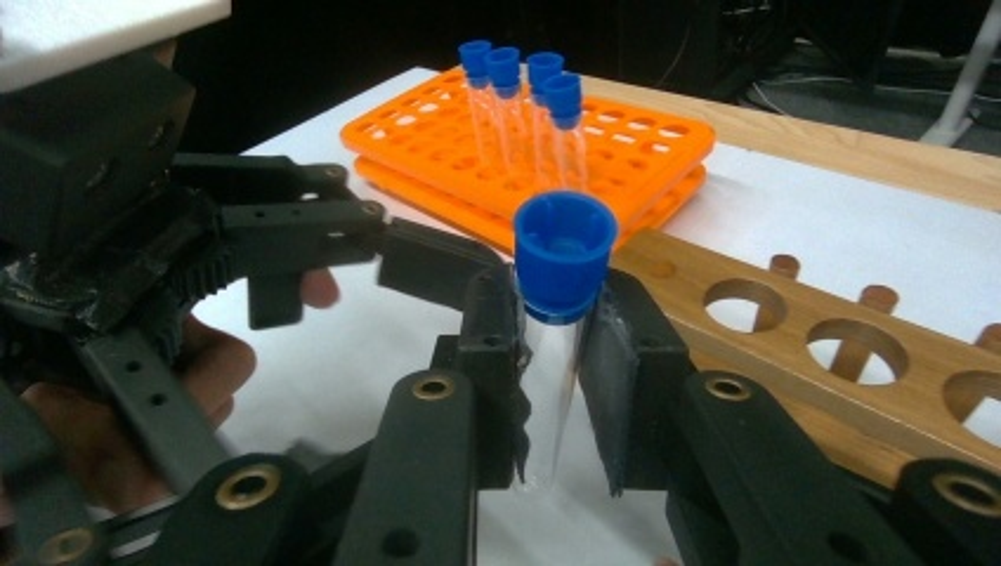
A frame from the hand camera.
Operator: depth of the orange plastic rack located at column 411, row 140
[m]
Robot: 0.356 m.
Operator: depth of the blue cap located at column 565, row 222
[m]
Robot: 0.073 m.
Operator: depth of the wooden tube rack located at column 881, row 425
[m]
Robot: 0.121 m.
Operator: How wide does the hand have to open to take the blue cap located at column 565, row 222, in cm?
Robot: 1.3 cm.
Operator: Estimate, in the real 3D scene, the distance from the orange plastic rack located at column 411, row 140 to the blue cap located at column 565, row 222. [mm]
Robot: 305 mm.
